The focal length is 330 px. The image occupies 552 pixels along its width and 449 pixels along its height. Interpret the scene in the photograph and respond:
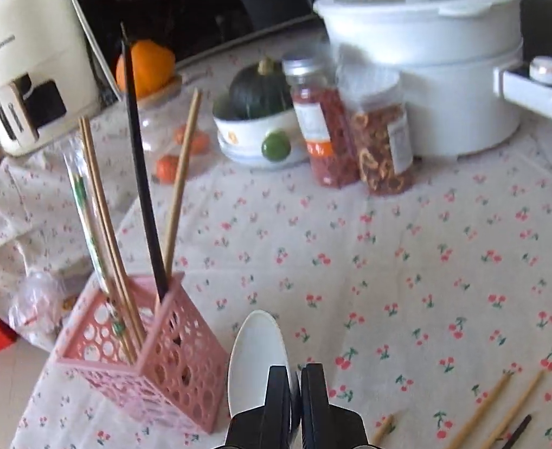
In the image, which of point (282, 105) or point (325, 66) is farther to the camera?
point (282, 105)

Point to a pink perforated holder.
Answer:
(164,364)

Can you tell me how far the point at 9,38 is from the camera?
520 millimetres

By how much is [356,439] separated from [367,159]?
34.0cm

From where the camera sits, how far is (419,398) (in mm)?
239

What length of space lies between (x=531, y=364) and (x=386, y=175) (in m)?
0.230

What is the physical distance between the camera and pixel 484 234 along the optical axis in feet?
1.074

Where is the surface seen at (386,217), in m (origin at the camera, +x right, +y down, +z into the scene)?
(0.108, -0.007, 0.381)

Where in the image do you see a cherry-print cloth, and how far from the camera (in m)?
(456,293), 0.293 m

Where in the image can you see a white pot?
(435, 59)

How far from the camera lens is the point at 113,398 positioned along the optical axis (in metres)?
0.253

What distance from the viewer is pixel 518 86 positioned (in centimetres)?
31.6

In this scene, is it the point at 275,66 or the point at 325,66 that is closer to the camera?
the point at 325,66

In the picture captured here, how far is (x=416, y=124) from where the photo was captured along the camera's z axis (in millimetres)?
384

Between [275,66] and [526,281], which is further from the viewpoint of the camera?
[275,66]

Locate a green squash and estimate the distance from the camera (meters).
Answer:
[260,94], 0.468 meters

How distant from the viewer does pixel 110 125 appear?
2.159 ft

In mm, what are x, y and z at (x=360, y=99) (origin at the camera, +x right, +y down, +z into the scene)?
(75, -114, 345)

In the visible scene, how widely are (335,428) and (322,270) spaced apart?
27.9 cm

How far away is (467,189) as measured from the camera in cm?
37.8

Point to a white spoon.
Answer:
(256, 358)

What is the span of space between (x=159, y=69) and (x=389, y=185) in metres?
0.323
